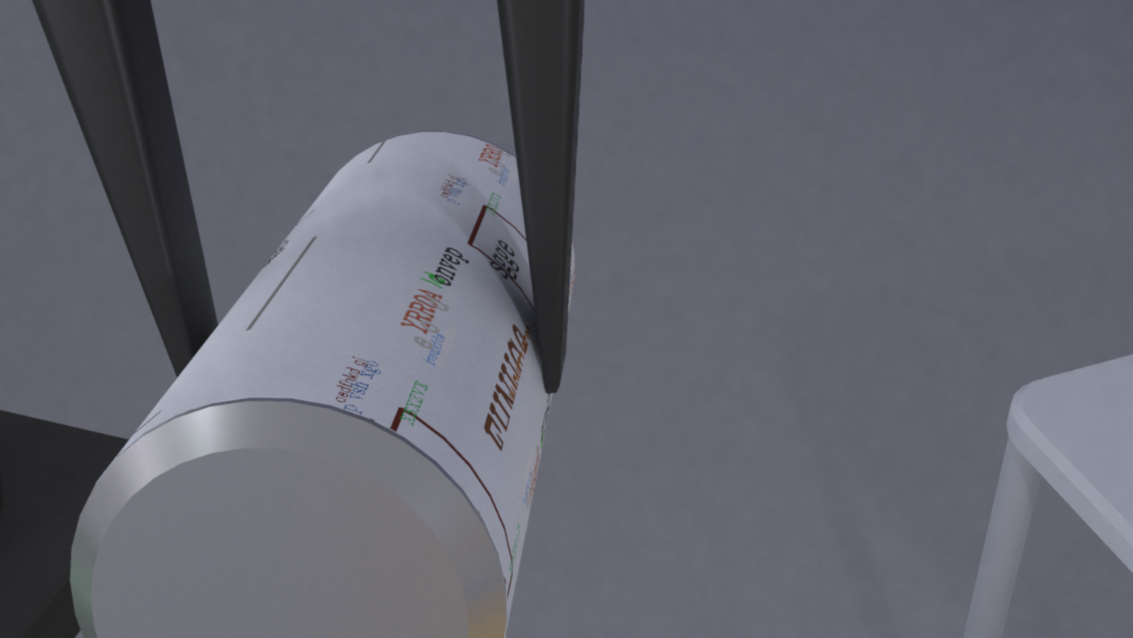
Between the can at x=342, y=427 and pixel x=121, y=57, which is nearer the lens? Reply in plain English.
Looks like the can at x=342, y=427.

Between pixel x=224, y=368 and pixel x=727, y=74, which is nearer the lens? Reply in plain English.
Looks like pixel x=224, y=368.

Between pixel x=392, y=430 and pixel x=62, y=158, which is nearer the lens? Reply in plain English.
Looks like pixel x=392, y=430.

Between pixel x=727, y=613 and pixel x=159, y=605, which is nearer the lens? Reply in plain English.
Looks like pixel x=159, y=605.

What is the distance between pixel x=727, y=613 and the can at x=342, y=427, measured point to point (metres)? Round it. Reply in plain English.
Roughly 1.40 metres.

